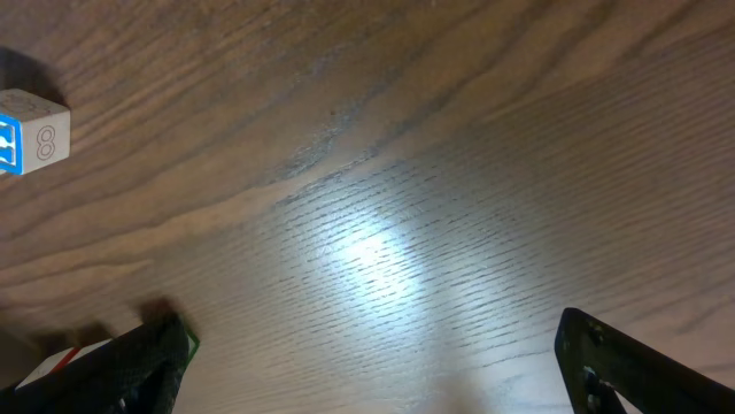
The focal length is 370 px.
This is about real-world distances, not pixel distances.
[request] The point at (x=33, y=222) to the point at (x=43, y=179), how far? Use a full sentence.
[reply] The estimated distance from the point at (x=43, y=179) to the point at (x=33, y=222) is 34mm.
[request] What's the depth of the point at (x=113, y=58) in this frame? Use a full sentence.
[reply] From the lens, the point at (x=113, y=58) is about 186mm away.
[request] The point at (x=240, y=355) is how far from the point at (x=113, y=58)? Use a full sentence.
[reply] A straight line from the point at (x=113, y=58) to the point at (x=240, y=355) would be 205mm long.
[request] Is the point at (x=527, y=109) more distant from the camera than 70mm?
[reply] yes
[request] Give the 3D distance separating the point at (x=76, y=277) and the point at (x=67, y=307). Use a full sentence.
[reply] The vector from the point at (x=76, y=277) to the point at (x=67, y=307) has a length of 31mm.
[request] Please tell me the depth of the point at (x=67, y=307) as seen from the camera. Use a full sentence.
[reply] Looking through the camera, the point at (x=67, y=307) is about 262mm away.
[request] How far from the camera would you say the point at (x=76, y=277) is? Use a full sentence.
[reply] The z-distance from the camera to the point at (x=76, y=277) is 249mm.
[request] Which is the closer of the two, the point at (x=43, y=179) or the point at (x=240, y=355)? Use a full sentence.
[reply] Depth-wise, of the point at (x=43, y=179) and the point at (x=240, y=355), the nearer is the point at (x=43, y=179).
